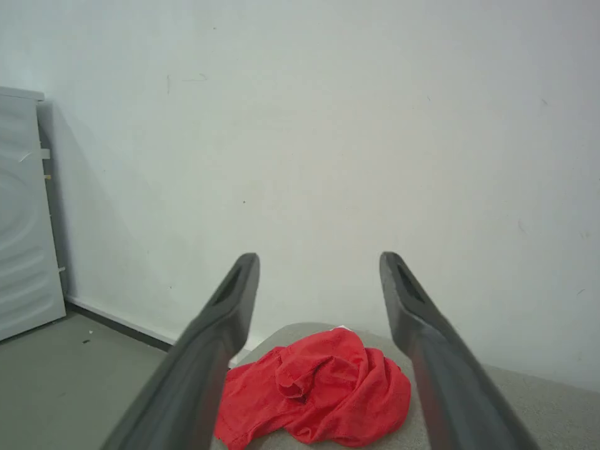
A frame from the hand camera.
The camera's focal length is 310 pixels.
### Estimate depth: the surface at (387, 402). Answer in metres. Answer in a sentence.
The surface at (387, 402) lies at roughly 0.348 metres from the camera.

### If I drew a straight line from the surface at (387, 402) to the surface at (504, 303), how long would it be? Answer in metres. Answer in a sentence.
The Euclidean distance from the surface at (387, 402) to the surface at (504, 303) measures 0.371 metres.

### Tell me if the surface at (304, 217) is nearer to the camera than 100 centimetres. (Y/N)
Y.

